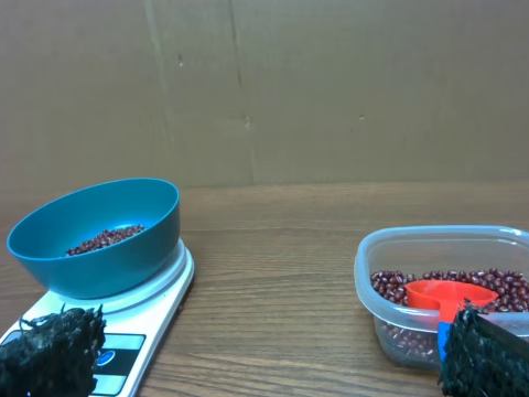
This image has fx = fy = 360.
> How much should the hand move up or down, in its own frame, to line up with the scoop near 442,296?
down: 113 millimeters
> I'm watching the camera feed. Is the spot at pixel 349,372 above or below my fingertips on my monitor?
below
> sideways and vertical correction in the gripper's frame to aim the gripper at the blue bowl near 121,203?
left: 197 millimeters, then down: 122 millimeters
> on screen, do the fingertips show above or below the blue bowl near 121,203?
below
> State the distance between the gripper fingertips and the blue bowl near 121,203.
about 403 millimeters
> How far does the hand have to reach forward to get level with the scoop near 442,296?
about 147 millimeters
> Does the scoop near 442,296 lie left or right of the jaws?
right
